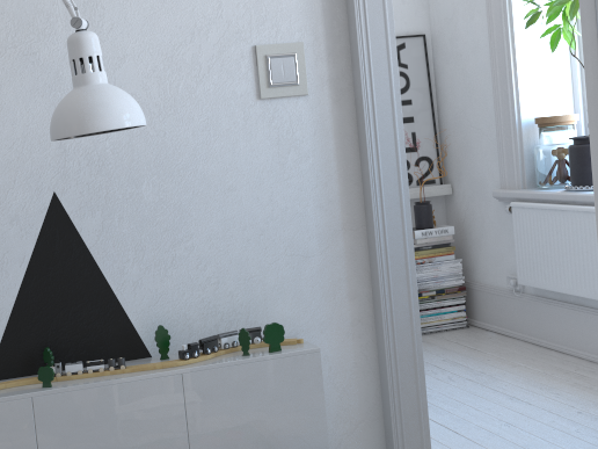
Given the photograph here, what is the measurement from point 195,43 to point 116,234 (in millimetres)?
487

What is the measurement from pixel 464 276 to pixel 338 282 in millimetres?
3069

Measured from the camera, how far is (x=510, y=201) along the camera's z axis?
5.09 metres

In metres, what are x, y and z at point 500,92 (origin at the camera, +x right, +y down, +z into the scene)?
(0.98, -0.65, 5.09)

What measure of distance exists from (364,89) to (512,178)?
2721mm

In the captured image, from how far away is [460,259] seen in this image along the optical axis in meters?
5.53

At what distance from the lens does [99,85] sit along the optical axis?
2.07 meters

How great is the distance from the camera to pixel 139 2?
2.36 metres

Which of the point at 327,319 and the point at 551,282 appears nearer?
the point at 327,319

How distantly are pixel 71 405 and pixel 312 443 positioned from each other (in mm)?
562

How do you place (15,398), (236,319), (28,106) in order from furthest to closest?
1. (236,319)
2. (28,106)
3. (15,398)

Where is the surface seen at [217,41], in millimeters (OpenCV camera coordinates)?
(-194, -435, 2425)

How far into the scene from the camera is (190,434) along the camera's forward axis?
7.46 feet

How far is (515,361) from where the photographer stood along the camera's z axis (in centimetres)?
473

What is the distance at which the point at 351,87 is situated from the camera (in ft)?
8.35

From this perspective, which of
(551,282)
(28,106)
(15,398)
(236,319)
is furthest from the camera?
(551,282)

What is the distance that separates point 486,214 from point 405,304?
115 inches

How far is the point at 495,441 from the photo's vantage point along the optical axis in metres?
3.59

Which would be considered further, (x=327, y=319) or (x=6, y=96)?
(x=327, y=319)

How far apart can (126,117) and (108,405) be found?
2.07 feet

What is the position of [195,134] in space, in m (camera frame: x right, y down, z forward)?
(-0.25, -0.21, 2.42)

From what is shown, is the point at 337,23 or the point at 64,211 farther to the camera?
the point at 337,23

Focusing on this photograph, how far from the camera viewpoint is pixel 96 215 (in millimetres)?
2352
